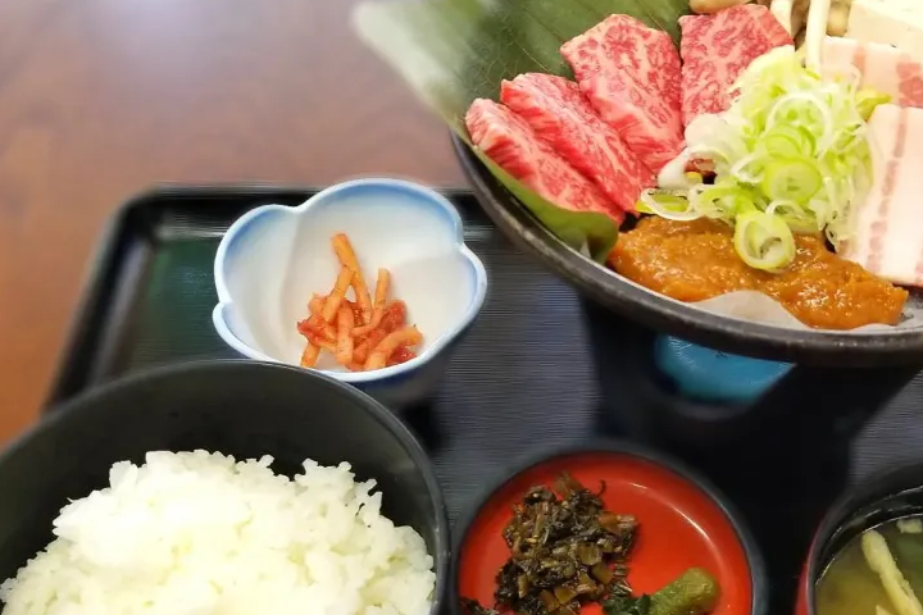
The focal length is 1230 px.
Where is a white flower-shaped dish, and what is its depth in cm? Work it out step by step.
Position in the image: (310, 265)
Edge pixels: (213, 276), (485, 278)
Apparent size = sqrt((485 - 213)^2 + (278 - 276)^2) = 272 px
Actual size ≈ 9.3 cm
Distance from the camera = focal length * actual size / apparent size = 1230 * 9.3 / 272 = 42.1 cm
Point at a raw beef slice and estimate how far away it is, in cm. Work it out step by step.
Position in the image: (631, 85)
Edge pixels: (599, 22), (669, 160)
Apparent size = sqrt((669 - 599)^2 + (160 - 22)^2) = 155 px
Actual size ≈ 5.0 cm
Distance from the camera = focal length * actual size / apparent size = 1230 * 5.0 / 155 = 39.7 cm
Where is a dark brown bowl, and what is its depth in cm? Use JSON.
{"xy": [904, 345], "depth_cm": 31.9}
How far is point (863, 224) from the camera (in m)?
0.369
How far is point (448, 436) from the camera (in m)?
0.403
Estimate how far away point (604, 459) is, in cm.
38.3
